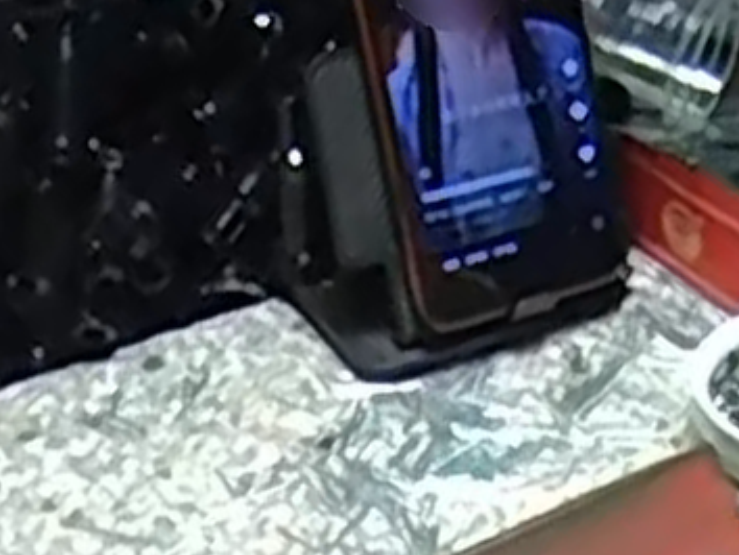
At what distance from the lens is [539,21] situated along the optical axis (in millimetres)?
519

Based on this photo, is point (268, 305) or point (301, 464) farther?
point (268, 305)

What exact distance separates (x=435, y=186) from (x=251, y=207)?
0.083 meters

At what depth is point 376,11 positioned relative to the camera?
1.649 ft

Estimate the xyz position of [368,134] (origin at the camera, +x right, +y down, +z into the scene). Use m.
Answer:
(0.000, -0.044, 0.505)

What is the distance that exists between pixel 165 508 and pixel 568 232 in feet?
0.518

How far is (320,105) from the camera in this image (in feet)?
1.660

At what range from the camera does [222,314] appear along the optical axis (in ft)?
1.846

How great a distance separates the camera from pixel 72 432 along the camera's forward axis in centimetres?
51.3

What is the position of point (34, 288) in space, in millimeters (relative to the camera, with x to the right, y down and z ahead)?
(-109, 4, 535)

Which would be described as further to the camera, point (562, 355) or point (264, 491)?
point (562, 355)

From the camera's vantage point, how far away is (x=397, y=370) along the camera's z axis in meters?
0.523

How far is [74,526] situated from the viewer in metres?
0.475

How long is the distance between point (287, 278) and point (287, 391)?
52 mm

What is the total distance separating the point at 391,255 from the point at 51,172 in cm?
11.9

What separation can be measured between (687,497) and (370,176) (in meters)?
0.141

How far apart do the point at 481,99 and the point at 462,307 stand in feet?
0.220

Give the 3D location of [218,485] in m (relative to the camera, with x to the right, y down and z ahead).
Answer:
(-0.045, 0.062, 0.488)

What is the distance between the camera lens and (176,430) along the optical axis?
0.511 metres

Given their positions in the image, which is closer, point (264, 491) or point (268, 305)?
point (264, 491)

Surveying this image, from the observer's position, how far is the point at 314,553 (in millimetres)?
460
